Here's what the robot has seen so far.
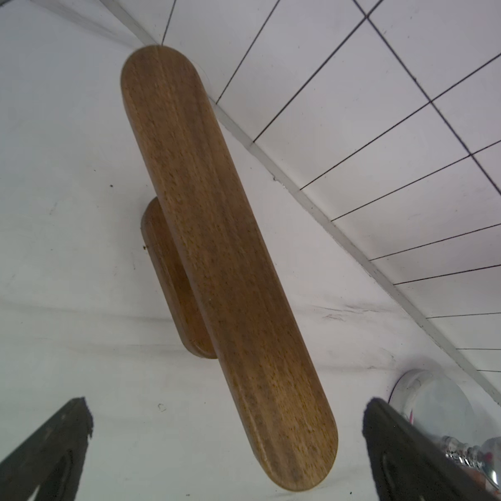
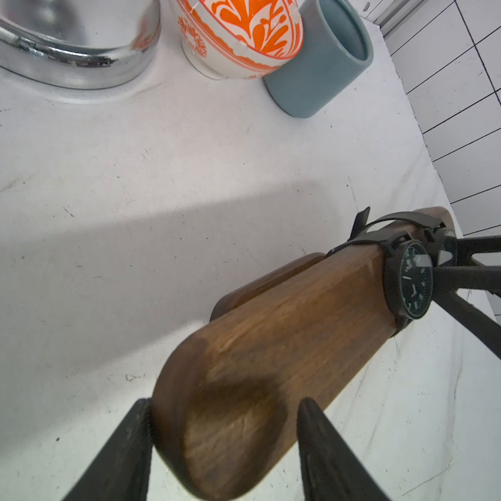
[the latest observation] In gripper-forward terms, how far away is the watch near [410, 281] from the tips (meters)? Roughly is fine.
0.06

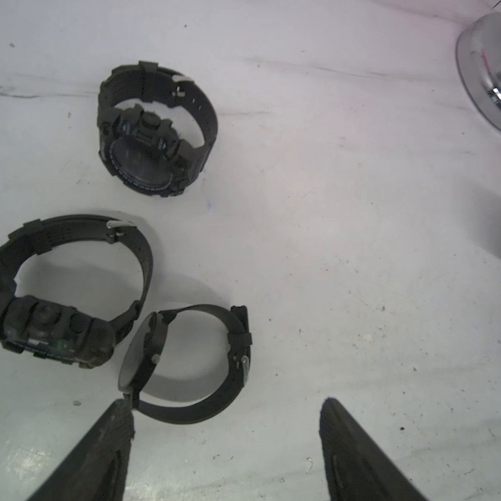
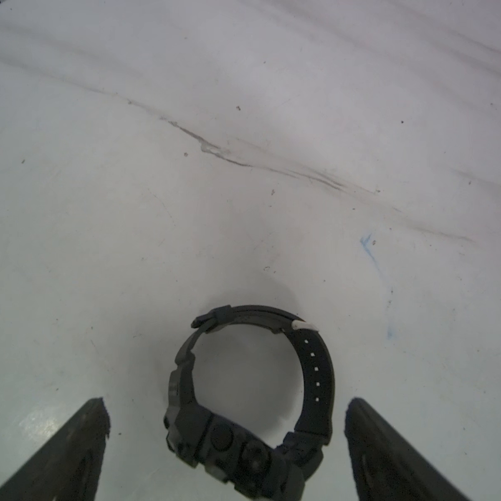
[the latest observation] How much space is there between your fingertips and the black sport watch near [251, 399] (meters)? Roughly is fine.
0.05

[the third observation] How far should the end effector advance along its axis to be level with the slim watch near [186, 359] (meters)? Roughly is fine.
0.06

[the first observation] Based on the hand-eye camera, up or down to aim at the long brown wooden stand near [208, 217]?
up

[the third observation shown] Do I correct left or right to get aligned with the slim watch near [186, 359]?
left

